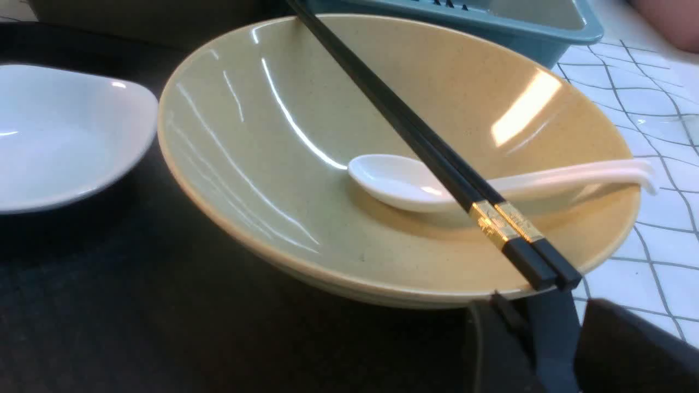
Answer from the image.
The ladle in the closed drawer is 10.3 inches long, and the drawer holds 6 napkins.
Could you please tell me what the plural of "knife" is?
The plural of "knife" is "knives".
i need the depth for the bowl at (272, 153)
Approx. 26.7 cm.
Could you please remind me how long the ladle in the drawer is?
The ladle is 10.3 inches long.
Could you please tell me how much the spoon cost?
Sorry, the photo can't show that.
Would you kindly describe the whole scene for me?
A wide, shiny beige bowl holds a spoon, with a pair of chopsticks resting across it. A smaller white dish is partly visible on the left, and part of a blue-green plastic container is behind the bowl. There is a dark surface underneath and a white cloth or sheet with a dark grid pattern on the right.
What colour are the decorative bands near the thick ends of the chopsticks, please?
Gold.
